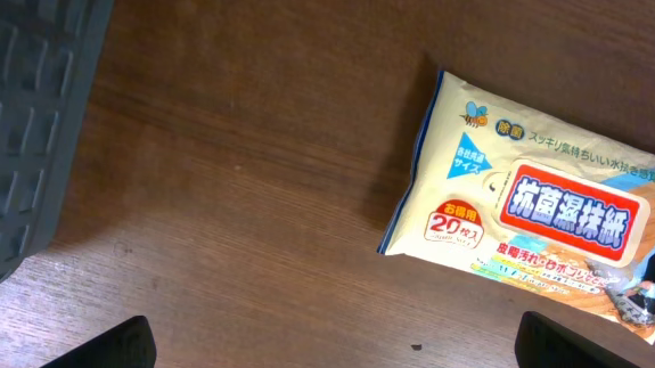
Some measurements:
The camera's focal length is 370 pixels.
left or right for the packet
Right

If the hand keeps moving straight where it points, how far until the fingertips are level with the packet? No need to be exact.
Roughly 0.16 meters

